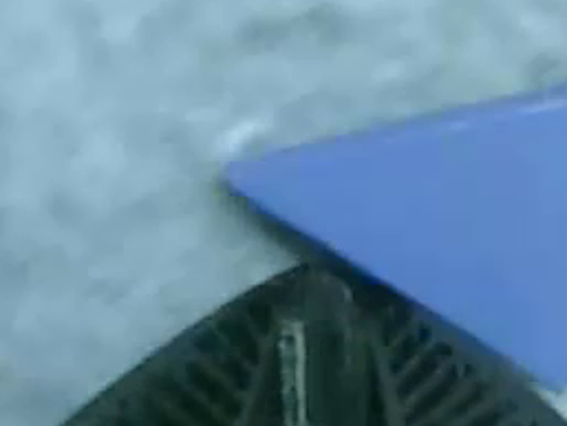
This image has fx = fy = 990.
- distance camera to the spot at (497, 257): 10.7 centimetres
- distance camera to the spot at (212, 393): 10.6 centimetres
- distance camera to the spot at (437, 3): 11.3 centimetres
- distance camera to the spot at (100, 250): 12.8 centimetres
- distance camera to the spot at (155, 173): 12.4 centimetres
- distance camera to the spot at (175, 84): 12.1 centimetres
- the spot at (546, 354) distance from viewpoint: 11.0 centimetres
